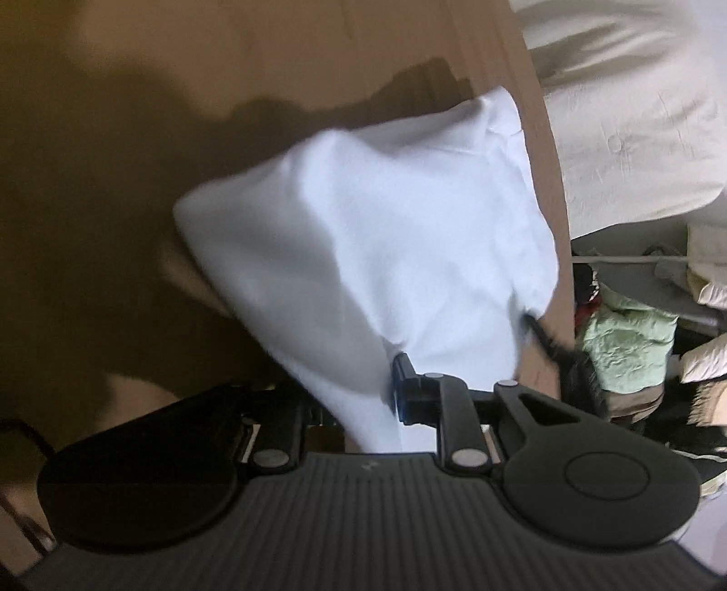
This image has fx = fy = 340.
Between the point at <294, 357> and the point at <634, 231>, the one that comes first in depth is the point at <294, 357>.
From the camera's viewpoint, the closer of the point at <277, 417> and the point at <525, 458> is the point at <525, 458>.
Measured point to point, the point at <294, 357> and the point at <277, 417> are 0.9 inches apart.
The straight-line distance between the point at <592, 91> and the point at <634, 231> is 20.7 inches.
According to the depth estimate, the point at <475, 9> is 8.6 inches from the camera.
